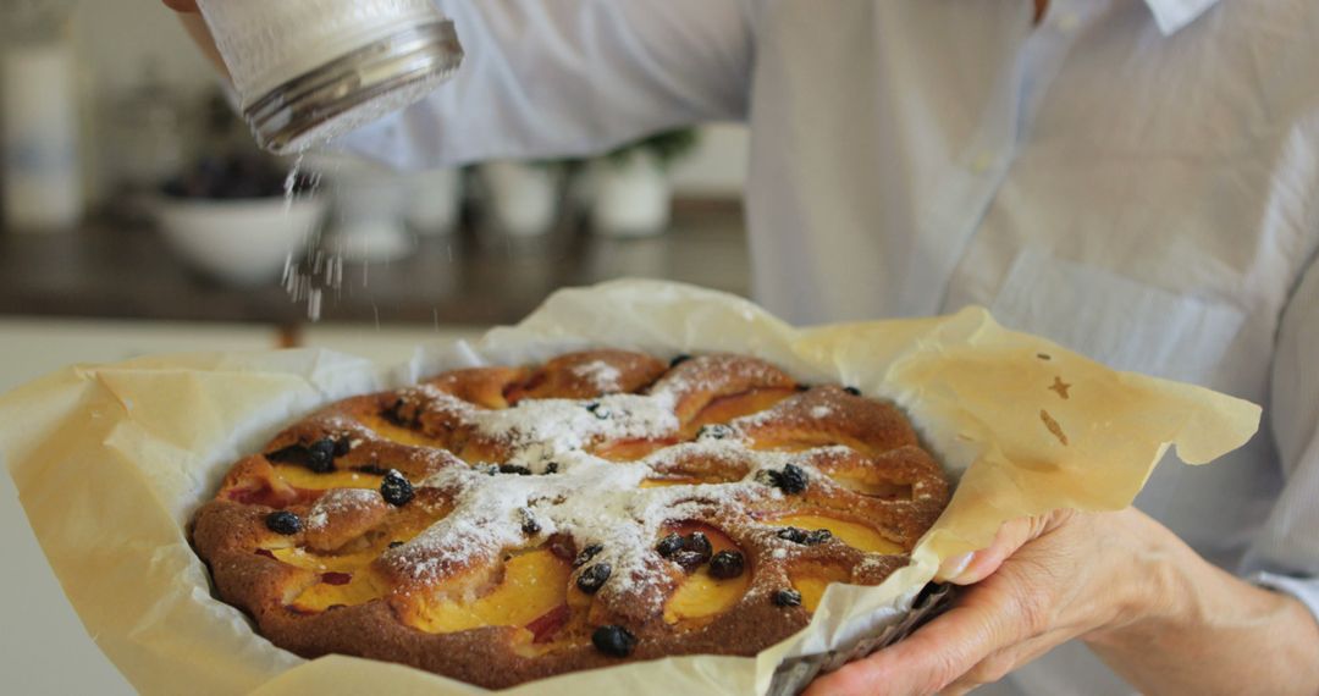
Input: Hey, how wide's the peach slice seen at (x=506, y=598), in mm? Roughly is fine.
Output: 21
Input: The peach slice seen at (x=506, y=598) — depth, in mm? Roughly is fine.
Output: 619
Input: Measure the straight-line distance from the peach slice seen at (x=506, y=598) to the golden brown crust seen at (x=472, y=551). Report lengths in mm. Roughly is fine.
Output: 19
